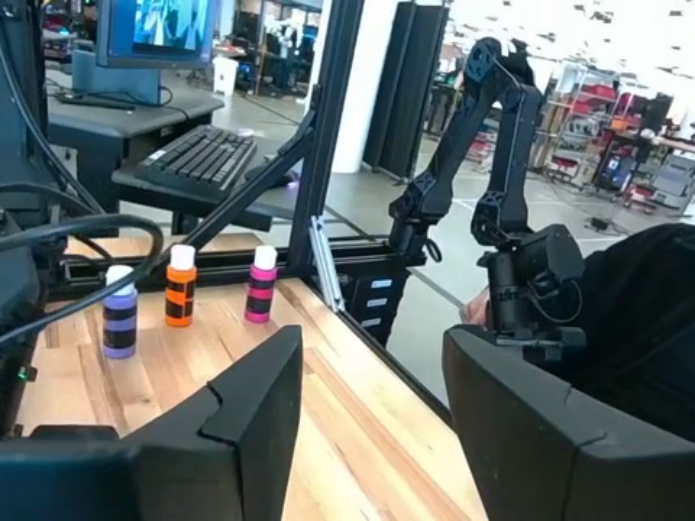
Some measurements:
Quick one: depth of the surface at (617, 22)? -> 4.14m
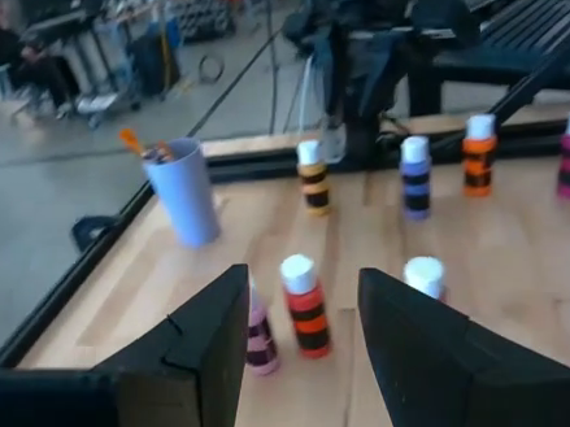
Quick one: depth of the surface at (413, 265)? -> 0.32m
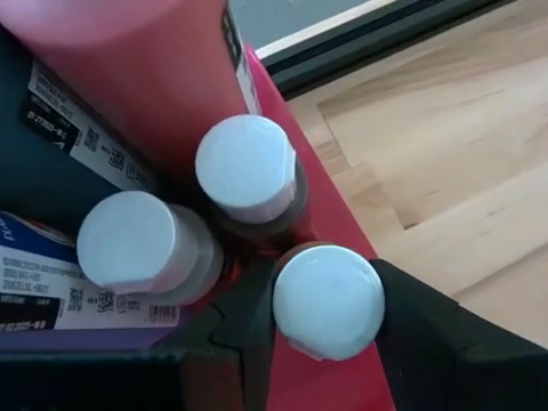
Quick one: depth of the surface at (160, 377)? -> 0.04m
